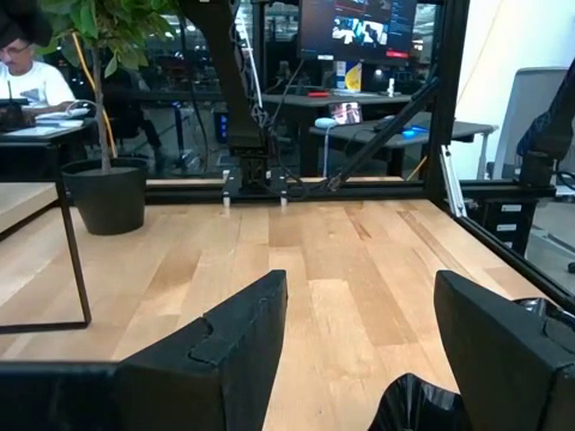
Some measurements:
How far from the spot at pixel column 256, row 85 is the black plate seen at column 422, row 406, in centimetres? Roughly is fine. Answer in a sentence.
From the black plate seen at column 422, row 406 to the spot at pixel column 256, row 85 it is 55cm.

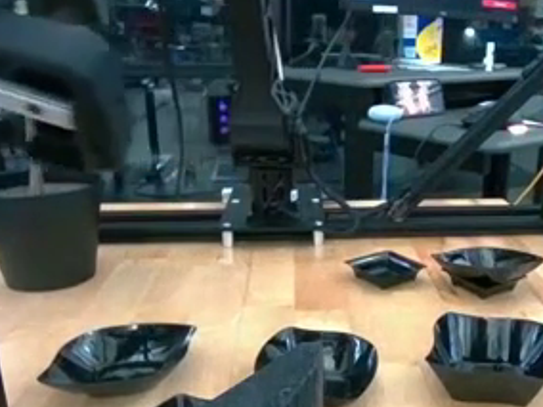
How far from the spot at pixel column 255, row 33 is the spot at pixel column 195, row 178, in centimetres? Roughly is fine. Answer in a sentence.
From the spot at pixel column 195, row 178 to the spot at pixel column 255, row 33 it is 281cm.

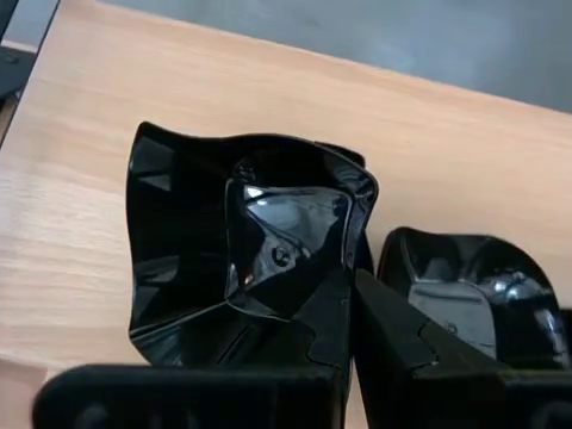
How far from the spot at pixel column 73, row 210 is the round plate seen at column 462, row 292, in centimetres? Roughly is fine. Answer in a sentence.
From the round plate seen at column 462, row 292 to the spot at pixel column 73, row 210 it is 19cm.

